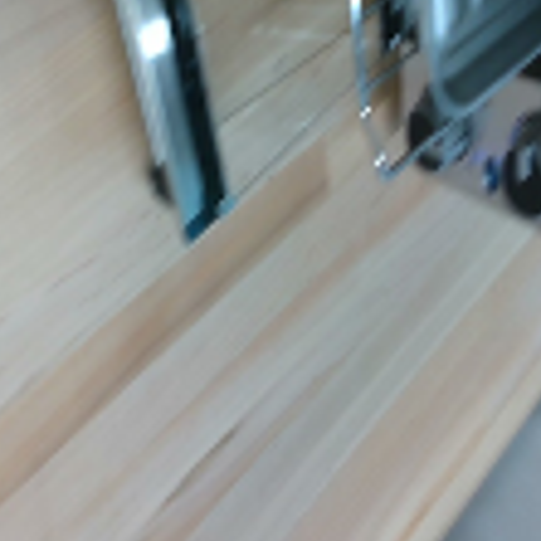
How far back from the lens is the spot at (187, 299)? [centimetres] The depth is 35.9 centimetres.
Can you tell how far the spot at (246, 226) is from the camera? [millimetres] Depth: 373 millimetres.
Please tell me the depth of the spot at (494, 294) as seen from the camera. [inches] I'd say 23.0 inches.
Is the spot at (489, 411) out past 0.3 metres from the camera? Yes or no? Yes.
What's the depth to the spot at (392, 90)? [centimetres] 42.4 centimetres.
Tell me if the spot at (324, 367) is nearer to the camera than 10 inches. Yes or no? No.
